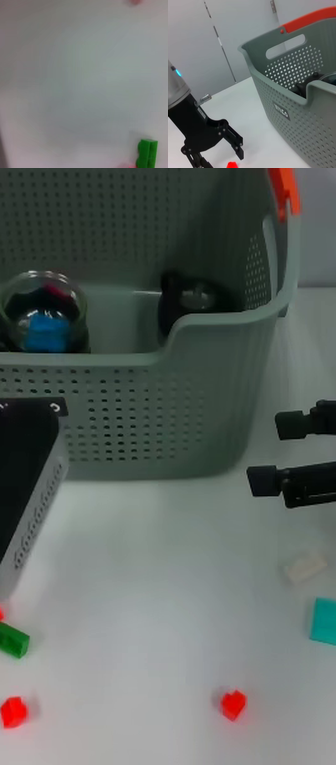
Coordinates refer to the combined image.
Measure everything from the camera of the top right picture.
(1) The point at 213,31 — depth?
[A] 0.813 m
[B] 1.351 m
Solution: [A]
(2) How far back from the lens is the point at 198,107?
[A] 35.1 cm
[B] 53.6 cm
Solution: [A]
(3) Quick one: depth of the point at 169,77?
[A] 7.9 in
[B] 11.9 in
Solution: [B]
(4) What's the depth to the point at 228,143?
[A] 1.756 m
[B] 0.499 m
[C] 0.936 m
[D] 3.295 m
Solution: [B]
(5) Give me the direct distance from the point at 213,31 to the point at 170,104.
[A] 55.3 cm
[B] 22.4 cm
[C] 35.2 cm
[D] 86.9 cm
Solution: [A]
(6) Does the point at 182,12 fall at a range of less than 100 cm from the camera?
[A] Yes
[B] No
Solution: [A]
